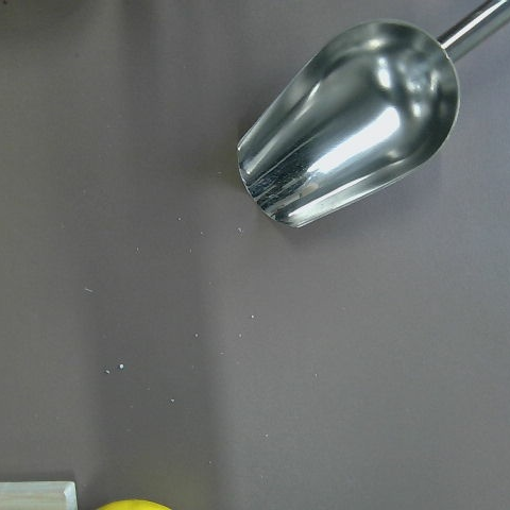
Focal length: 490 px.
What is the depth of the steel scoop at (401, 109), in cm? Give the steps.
Physical size ~ 9.5 cm
Opposite edges: (333, 40), (439, 147)
Size in the image = sqrt((439 - 333)**2 + (147 - 40)**2) = 151 px
Depth = focal length * physical size / size in the image = 490 * 9.5 / 151 = 30.8 cm
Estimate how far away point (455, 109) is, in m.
0.30
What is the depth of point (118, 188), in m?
0.35
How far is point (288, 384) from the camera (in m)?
0.35
